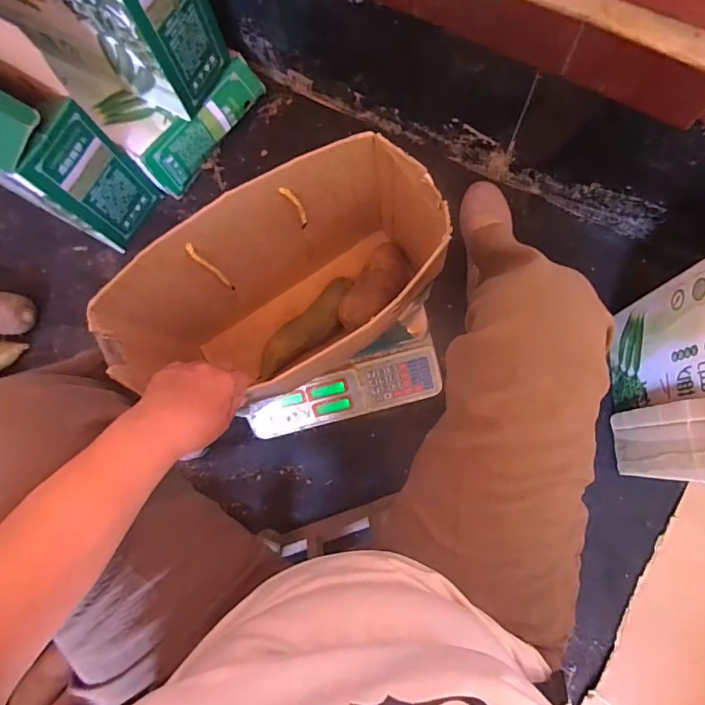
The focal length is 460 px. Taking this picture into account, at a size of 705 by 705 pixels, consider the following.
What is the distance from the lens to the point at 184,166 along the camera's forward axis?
2.718 feet

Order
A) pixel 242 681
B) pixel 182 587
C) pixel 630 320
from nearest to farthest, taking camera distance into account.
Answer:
pixel 242 681 → pixel 182 587 → pixel 630 320

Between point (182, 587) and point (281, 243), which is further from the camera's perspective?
point (281, 243)

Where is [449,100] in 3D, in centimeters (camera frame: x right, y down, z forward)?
(15.1, -38.6, 68.9)

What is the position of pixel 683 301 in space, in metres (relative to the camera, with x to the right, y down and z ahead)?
(0.414, -0.064, 0.549)

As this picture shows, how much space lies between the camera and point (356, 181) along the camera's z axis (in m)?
0.55

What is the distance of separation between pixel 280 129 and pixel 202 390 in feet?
2.12

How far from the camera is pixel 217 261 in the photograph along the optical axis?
0.57 meters

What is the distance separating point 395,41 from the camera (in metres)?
0.62

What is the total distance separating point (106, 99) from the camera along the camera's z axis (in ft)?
2.56

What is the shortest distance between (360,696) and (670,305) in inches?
22.86

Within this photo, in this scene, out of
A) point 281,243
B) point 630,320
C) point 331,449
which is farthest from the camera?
point 331,449

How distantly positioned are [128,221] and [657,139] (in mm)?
835

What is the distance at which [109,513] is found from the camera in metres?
0.33

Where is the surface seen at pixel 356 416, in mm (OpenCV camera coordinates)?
(9, 108, 778)

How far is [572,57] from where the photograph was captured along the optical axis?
0.47m

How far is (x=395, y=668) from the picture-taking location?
0.27 metres

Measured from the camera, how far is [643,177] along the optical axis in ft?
2.06

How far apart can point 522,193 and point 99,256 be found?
0.78 m

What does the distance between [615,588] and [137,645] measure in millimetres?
685

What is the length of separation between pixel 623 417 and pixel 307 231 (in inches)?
21.54

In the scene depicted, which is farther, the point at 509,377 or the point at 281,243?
the point at 281,243

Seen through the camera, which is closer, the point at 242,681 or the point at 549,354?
the point at 242,681
